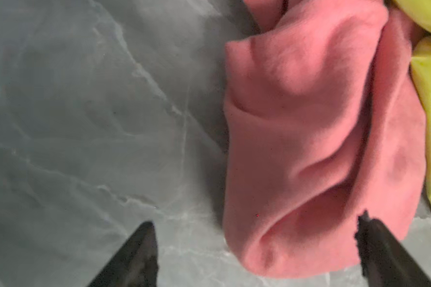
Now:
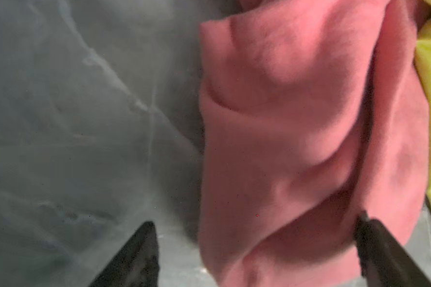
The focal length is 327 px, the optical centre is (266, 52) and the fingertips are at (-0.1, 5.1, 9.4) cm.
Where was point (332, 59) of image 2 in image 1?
[335, 71]
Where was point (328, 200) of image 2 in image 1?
[331, 190]
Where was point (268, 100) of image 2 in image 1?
[281, 106]
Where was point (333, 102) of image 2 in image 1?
[335, 107]
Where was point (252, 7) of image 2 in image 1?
[268, 29]
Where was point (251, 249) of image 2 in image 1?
[267, 230]
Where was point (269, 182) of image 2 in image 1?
[281, 174]
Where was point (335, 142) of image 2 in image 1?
[337, 141]
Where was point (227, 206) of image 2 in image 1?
[247, 194]
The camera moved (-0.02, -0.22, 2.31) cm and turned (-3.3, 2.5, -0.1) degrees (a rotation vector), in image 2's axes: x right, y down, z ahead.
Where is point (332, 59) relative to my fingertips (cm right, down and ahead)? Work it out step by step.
In image 1: (335, 71)
Lens distortion: small
With the camera's turn undone = (335, 71) rotated by (3.3, -2.5, 0.1) degrees = (320, 52)
Parallax in x = 320 - 332 = -12 px
Pixels from centre = 320 - 266 = 54 px
Depth = (focal length * move right - pixels from centre * move ahead) / parallax = (327 * (-0.02) - 54 * 2.31) / (-12) = (-6.54 - 124.74) / (-12) = -131.28 / (-12) = 10.9 cm
Right of the camera = (x - centre x) * depth / focal length = (332 - 266) * 10.9 / 327 = 2.2 cm
Down from the camera = (y - centre y) * depth / focal length = (59 - 52) * 10.9 / 327 = 0.2 cm
From the fingertips = (right, down, depth) - fingertips = (2.2, 0.2, 10.9) - (-0.1, 5.1, 9.4) = (2.3, -4.9, 1.5) cm
Would the fingertips close on that exact spot? no
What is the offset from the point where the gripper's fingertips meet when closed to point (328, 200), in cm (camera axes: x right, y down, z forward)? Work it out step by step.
In image 1: (331, 190)
Lens distortion: small
With the camera's turn undone = (331, 190) rotated by (3.3, -2.5, 0.1) degrees = (315, 167)
Parallax in y = 167 - 200 = -33 px
Pixels from centre = 167 - 52 = 115 px
Depth = (focal length * move down - pixels from centre * move ahead) / parallax = (327 * (-0.22) - 115 * 2.31) / (-33) = (-71.94 - 265.65) / (-33) = -337.59 / (-33) = 10.2 cm
Right of the camera ≈ 1.9 cm
Down from the camera ≈ 4.3 cm
From the fingertips = (right, down, depth) - fingertips = (1.9, 4.3, 10.2) - (-0.1, 5.1, 9.4) = (2.0, -0.8, 0.8) cm
Would the fingertips close on that exact spot? maybe
